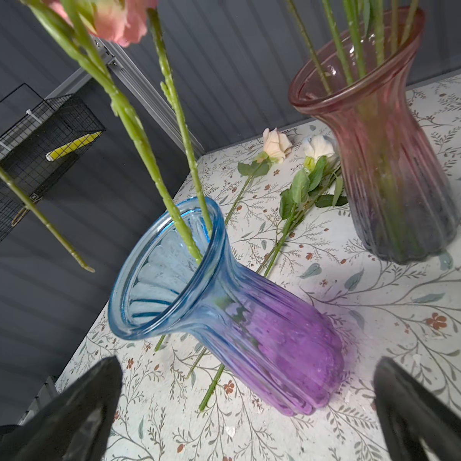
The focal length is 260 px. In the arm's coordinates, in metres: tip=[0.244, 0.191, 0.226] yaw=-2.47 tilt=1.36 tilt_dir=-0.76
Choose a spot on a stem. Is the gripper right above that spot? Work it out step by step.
Stem: pixel (323, 79)
Going straight down, the gripper lands: below the picture
Error right in the picture ≈ 0.081 m
Error up in the picture ≈ 0.210 m
Picture right, in the arm's axes = (cos(yaw), sin(yaw)) = (cos(-2.47), sin(-2.47)) = (-0.783, -0.622)
Picture up, in the arm's axes = (-sin(yaw), cos(yaw)) = (0.622, -0.783)
Move = error right × picture right + error up × picture up = 0.081 × (-0.783, -0.622) + 0.210 × (0.622, -0.783) = (0.067, -0.215) m
Goal = tip + move = (0.244, 0.191) + (0.067, -0.215) = (0.311, -0.024) m
Distance to move = √(0.067² + (-0.215)²) = 0.225 m
Lined up (within 0.02 m)? 0.225 ≥ 0.02, so no
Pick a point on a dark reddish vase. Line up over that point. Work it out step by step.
Dark reddish vase: pixel (397, 188)
Going straight down, the gripper lands: below the picture
Error right in the picture ≈ 0.098 m
Error up in the picture ≈ 0.154 m
Picture right, in the arm's axes = (cos(yaw), sin(yaw)) = (cos(-2.47), sin(-2.47)) = (-0.783, -0.622)
Picture up, in the arm's axes = (-sin(yaw), cos(yaw)) = (0.622, -0.783)
Move = error right × picture right + error up × picture up = 0.098 × (-0.783, -0.622) + 0.154 × (0.622, -0.783) = (0.019, -0.182) m
Goal = tip + move = (0.244, 0.191) + (0.019, -0.182) = (0.263, 0.009) m
Distance to move = √(0.019² + (-0.182)²) = 0.183 m
Lined up to begin with (within 0.02 m)? 0.183 ≥ 0.02, so no
